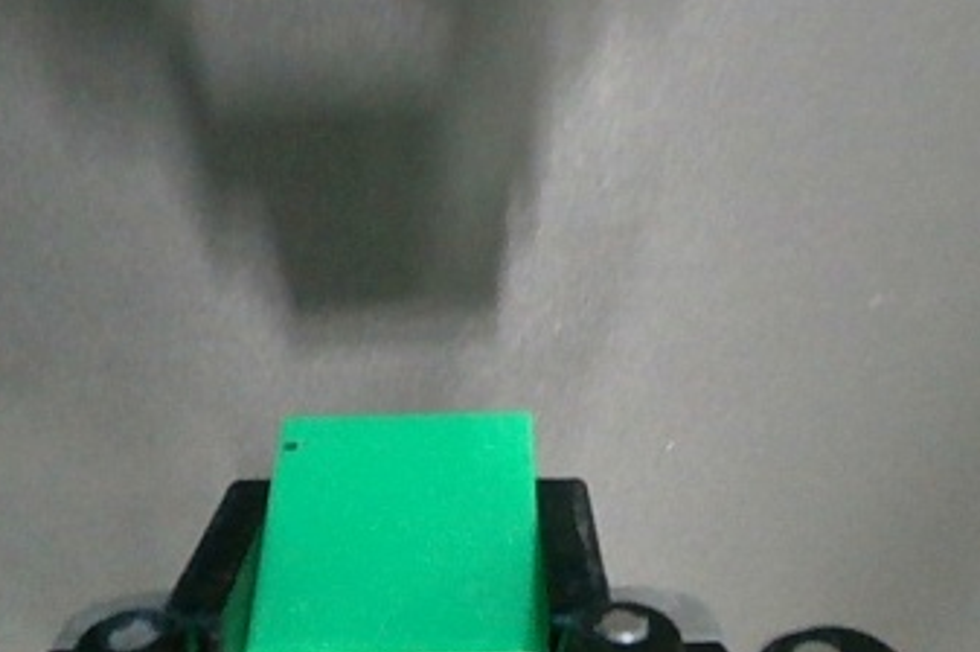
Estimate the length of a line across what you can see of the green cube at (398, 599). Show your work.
Real size ≈ 3.3 cm
Endpoints: (256, 602), (541, 596)
Apparent size = sqrt((541 - 256)^2 + (602 - 596)^2) = 285 px
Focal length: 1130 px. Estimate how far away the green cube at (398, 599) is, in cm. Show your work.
Depth = focal length * real size / apparent size = 1130 * 3.3 / 285 = 13.1 cm
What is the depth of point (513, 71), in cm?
16.3
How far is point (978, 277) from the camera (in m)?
0.193
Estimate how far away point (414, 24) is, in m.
0.158
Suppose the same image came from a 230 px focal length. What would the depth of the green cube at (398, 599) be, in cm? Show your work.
Depth = focal length * real size / apparent size = 230 * 3.3 / 285 = 2.7 cm
